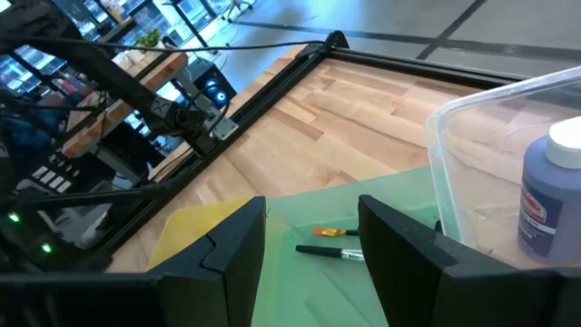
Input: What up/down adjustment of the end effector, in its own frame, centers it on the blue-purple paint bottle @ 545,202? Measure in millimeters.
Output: down by 46
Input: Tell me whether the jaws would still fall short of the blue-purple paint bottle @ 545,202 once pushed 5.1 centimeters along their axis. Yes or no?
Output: yes
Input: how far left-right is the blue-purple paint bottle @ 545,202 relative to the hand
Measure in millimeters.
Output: right by 173
